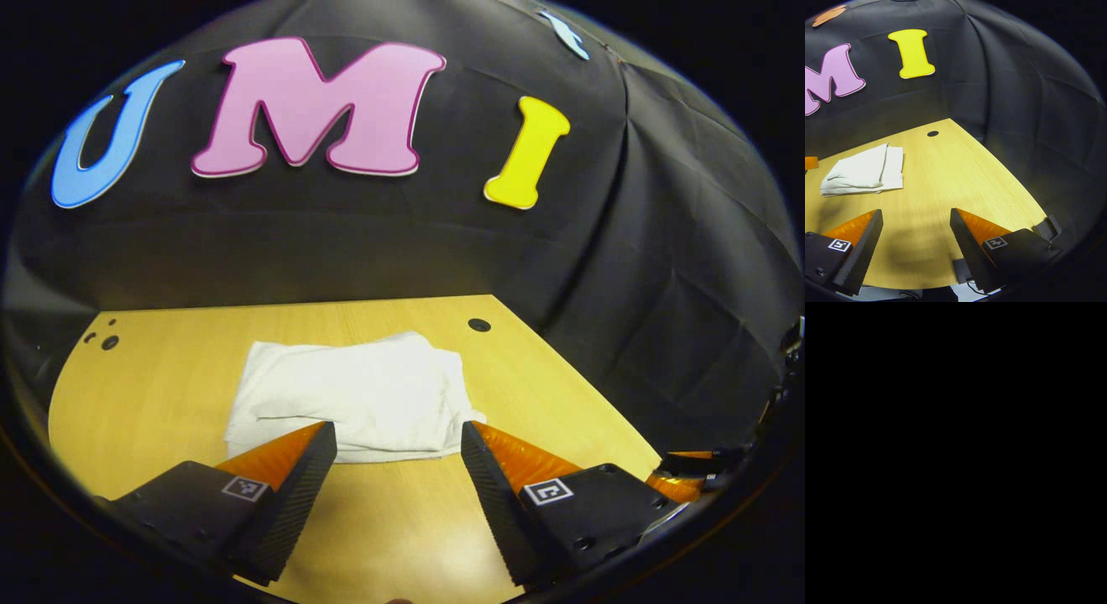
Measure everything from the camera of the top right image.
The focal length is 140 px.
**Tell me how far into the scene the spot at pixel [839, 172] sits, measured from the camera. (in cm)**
Around 38.9 centimeters.

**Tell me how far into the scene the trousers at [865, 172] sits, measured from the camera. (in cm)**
Around 36.6 centimeters.

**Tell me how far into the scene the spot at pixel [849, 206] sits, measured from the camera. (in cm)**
Around 29.4 centimeters.

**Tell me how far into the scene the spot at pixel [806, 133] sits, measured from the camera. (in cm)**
Around 36.6 centimeters.

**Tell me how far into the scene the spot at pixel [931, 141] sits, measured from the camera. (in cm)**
Around 58.2 centimeters.

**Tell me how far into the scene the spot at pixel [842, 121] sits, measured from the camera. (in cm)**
Around 47.1 centimeters.

